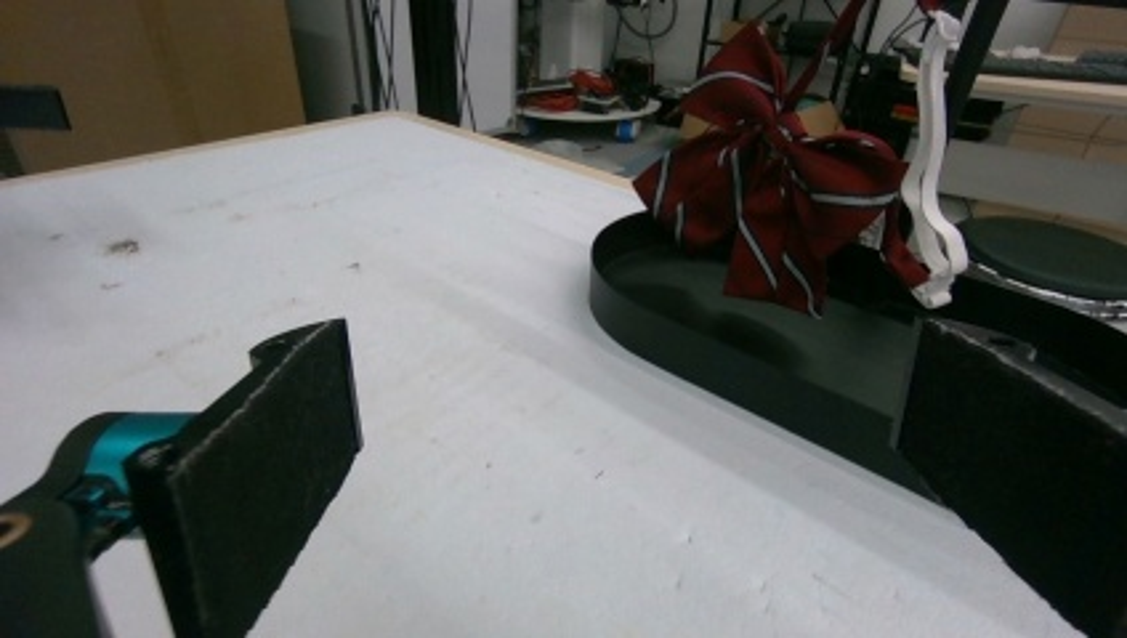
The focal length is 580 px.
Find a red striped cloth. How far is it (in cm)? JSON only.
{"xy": [772, 192], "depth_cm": 29.9}
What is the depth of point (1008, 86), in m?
1.114
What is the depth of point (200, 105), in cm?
169.8
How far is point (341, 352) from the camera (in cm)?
8.7
